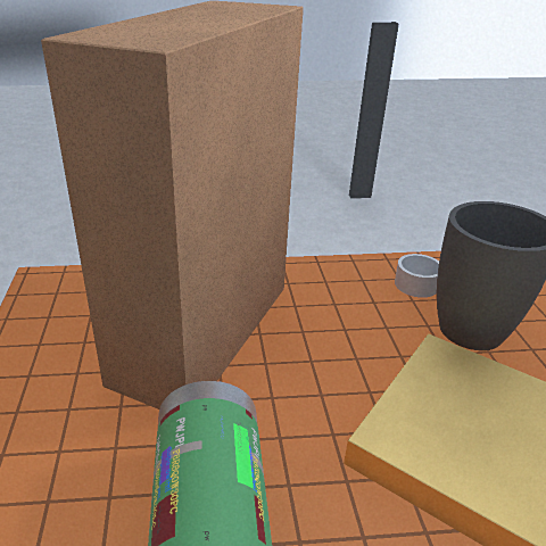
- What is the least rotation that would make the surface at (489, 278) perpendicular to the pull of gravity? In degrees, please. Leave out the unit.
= 88
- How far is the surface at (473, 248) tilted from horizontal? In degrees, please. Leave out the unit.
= 90
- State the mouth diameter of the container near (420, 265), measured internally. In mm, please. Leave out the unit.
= 38
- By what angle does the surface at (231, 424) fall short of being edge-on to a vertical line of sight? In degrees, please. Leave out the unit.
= 64
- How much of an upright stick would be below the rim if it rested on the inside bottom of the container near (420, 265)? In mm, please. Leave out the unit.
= 22
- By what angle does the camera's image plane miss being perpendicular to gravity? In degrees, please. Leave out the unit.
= 57
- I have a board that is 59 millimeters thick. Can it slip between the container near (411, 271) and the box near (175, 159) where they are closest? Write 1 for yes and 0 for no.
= 1
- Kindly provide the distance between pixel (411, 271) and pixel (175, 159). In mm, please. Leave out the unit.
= 355
